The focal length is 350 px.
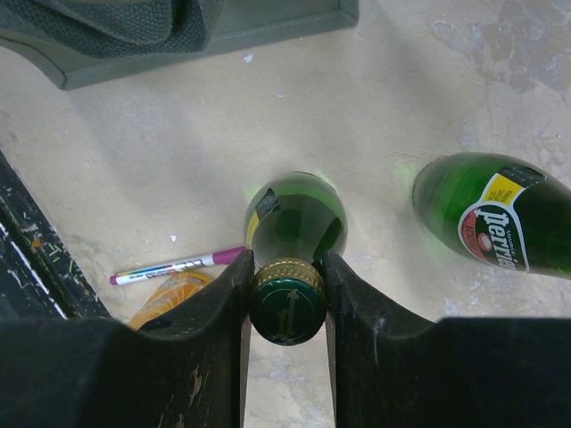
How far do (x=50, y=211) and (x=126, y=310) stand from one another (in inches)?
4.46

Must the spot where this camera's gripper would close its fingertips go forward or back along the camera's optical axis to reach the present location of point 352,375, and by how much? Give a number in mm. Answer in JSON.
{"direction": "back", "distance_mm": 66}

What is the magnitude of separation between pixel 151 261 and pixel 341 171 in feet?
0.62

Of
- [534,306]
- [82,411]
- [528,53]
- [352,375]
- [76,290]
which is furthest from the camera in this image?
[76,290]

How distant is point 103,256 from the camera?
12.62 inches

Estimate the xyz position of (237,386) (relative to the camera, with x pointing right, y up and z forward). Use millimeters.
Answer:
(-16, -50, 105)

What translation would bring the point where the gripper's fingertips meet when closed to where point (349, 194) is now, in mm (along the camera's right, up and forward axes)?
(50, 36, 145)

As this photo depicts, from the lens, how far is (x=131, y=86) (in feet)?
0.94

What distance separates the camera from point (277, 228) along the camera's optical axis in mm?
172

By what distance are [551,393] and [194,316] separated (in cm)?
6.7

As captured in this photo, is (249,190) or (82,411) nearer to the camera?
(82,411)

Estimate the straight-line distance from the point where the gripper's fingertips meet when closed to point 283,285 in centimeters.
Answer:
3.4

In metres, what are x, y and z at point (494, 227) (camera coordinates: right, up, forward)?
(0.100, -0.004, 0.170)

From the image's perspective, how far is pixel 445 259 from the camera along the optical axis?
30.1cm

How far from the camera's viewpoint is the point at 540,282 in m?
0.30

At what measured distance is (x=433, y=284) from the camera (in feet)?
1.01

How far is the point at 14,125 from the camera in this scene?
0.30 m

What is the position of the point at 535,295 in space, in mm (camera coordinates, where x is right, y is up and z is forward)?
(214, -67, 303)

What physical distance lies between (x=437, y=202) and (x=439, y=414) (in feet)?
0.66

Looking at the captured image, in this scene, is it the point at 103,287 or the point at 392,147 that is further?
the point at 103,287

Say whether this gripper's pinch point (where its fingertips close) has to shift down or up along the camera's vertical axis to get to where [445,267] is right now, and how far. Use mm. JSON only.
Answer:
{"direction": "down", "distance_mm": 26}

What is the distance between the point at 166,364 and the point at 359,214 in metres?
0.26

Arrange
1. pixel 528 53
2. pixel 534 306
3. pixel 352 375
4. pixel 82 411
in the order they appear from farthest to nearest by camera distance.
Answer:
pixel 534 306
pixel 528 53
pixel 352 375
pixel 82 411

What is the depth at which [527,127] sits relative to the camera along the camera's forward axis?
27.5 centimetres

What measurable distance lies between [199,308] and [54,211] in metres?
0.30

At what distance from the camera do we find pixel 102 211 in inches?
12.27

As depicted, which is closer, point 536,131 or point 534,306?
point 536,131
